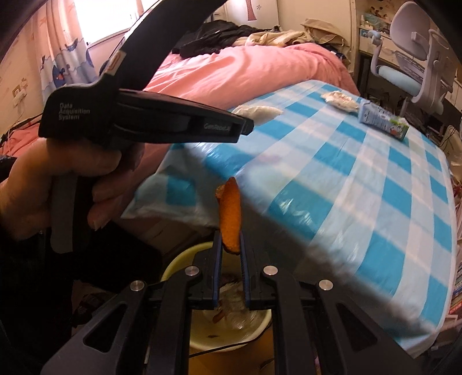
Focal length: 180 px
<question>Teleop here, how wide is the orange peel so I can set the jaws?</question>
<answer>1.7 centimetres</answer>
<question>Give the depth of the orange peel relative to the camera.
Options: 19.4 centimetres | 29.7 centimetres | 12.7 centimetres</question>
<answer>12.7 centimetres</answer>
<question>At what distance from the camera does the yellow waste bin appear?
Options: 34.4 centimetres | 23.8 centimetres</question>
<answer>34.4 centimetres</answer>
